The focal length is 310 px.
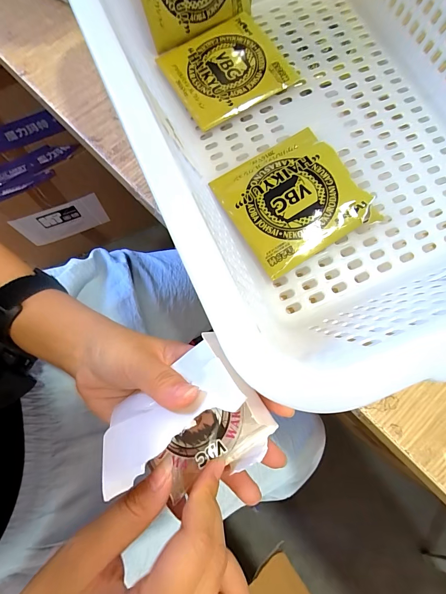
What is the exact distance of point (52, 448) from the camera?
0.28 meters

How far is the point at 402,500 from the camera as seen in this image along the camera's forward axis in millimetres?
858

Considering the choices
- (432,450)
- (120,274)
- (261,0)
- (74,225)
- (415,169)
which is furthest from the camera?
(74,225)

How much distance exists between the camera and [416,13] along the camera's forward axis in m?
0.23

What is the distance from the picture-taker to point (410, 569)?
0.80 m

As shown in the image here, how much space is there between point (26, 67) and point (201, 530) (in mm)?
394

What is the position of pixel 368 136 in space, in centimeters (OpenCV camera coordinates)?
(11.3, -12.4, 23.8)

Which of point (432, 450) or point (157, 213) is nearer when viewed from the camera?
point (432, 450)

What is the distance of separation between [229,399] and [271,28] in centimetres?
30.5

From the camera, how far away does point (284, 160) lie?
8.79 inches

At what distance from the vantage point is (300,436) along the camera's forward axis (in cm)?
42.8

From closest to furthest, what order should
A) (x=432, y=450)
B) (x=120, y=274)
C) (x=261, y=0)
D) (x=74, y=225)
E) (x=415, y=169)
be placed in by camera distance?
(x=432, y=450) → (x=415, y=169) → (x=261, y=0) → (x=120, y=274) → (x=74, y=225)

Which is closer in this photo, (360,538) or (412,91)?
(412,91)

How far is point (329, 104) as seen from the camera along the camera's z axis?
24.4cm

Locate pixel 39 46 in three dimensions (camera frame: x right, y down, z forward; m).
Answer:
(-0.177, -0.242, 0.297)

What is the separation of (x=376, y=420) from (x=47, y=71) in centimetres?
40.6

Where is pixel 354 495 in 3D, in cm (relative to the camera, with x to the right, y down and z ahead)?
(37.4, 56.5, 87.4)

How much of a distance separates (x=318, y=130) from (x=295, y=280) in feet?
0.40

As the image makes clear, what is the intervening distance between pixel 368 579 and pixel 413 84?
1.08 m

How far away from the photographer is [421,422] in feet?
0.67

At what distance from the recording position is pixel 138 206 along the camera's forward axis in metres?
0.84

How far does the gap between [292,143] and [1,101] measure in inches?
20.24
